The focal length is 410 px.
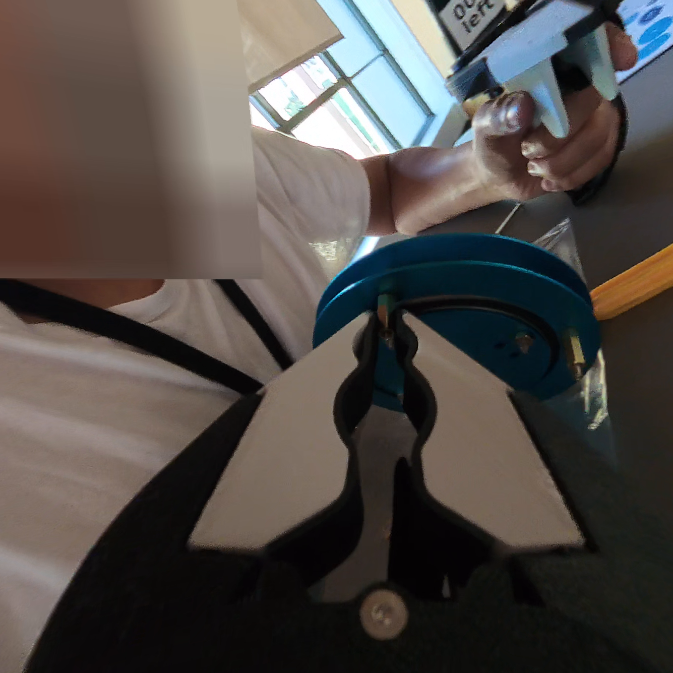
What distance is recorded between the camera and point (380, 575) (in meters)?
0.197

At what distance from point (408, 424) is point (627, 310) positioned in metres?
0.145

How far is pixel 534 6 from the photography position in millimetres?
213

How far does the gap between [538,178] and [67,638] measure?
0.354m

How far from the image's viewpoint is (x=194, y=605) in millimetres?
57

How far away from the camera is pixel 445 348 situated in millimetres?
107

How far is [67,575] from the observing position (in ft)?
0.670

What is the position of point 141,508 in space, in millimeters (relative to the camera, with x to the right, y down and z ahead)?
(-32, 30, 73)

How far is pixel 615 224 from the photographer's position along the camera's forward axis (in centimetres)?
24.2

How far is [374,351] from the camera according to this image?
0.409ft

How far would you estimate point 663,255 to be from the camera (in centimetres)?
17.5

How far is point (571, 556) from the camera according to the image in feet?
0.184

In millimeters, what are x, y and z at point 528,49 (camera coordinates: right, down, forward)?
(89, -129, 180)

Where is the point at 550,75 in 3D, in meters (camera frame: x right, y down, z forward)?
(0.106, -0.126, 0.191)

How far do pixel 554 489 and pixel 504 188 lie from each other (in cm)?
32.1

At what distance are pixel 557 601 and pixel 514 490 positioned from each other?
0.019 meters
